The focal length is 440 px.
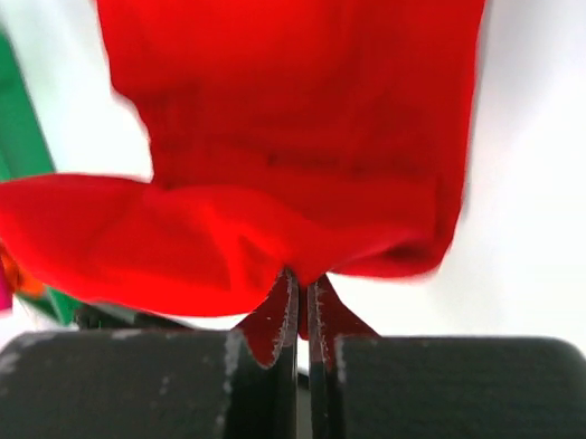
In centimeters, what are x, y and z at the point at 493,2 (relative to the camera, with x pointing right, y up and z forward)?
(9.5, 10.3, 20.4)

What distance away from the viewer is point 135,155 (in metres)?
0.416

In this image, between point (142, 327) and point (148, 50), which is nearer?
point (148, 50)

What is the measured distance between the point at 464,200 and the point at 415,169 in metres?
0.039

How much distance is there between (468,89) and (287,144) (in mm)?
117

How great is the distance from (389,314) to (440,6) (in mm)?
237

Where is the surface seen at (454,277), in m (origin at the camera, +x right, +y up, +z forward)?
(0.113, -0.041, 0.308)

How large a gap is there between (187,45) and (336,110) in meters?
0.112

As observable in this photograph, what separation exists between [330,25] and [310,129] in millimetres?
65

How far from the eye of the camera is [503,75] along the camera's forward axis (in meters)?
0.220

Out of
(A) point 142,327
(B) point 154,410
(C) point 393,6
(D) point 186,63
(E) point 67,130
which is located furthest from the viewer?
(A) point 142,327

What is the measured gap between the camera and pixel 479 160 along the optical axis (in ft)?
0.823

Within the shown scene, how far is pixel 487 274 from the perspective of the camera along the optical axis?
11.51 inches

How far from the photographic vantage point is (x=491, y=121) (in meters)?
0.235

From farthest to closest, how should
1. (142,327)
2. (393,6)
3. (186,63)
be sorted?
1. (142,327)
2. (186,63)
3. (393,6)

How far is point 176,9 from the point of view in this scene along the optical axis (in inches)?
11.17

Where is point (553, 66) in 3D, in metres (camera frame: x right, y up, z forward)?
(0.125, 0.073, 0.206)

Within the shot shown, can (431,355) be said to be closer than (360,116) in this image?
Yes

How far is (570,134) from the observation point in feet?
0.717

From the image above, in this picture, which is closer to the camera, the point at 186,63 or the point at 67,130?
the point at 186,63

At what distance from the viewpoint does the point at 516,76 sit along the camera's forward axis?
0.711 ft

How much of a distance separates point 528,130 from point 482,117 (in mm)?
24

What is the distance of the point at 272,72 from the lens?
10.97 inches
